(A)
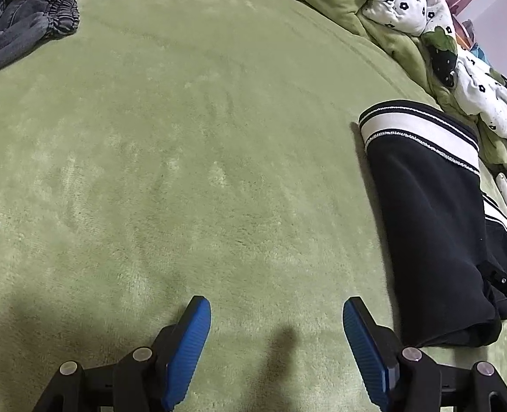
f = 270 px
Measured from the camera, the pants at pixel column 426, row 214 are 201 mm away.
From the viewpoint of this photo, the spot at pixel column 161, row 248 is 137 mm away.
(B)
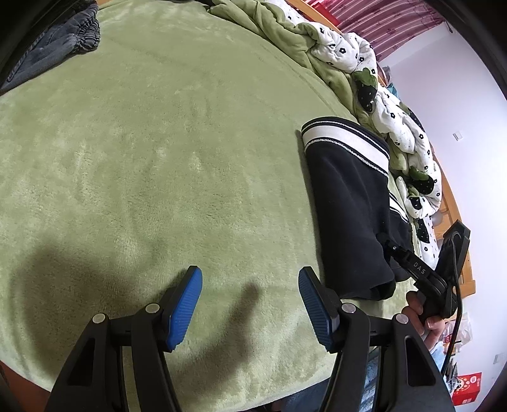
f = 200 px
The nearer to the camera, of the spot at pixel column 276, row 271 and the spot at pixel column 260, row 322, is the spot at pixel column 260, row 322.
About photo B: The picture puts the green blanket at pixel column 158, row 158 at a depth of 136 mm.
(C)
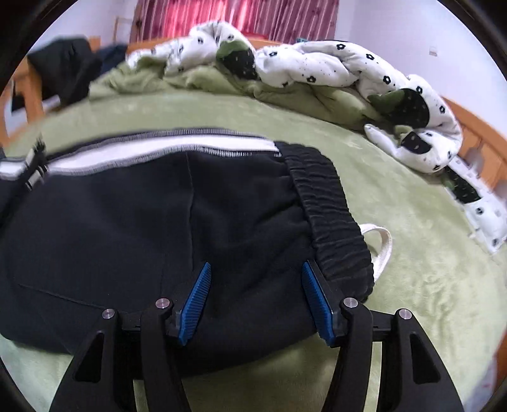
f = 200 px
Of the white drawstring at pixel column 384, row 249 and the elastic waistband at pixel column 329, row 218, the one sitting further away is the white drawstring.
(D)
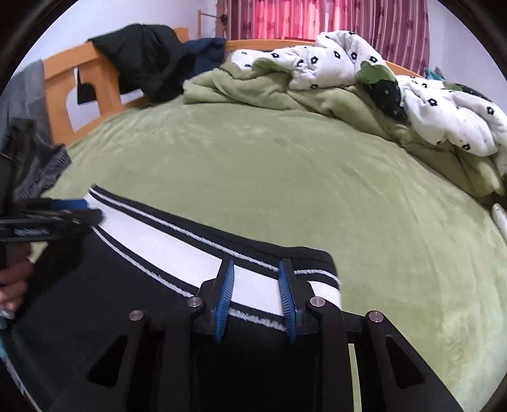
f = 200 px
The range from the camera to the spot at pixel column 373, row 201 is 241 mm.
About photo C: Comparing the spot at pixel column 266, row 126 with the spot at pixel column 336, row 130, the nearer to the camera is the spot at pixel column 266, row 126.
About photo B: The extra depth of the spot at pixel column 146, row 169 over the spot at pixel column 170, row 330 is 62 mm.
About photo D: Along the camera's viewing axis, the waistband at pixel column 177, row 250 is 137 mm out.
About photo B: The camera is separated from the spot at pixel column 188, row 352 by 102 mm.
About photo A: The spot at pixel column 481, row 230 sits 234 mm from the camera.
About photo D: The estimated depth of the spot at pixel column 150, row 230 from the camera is 150 mm.
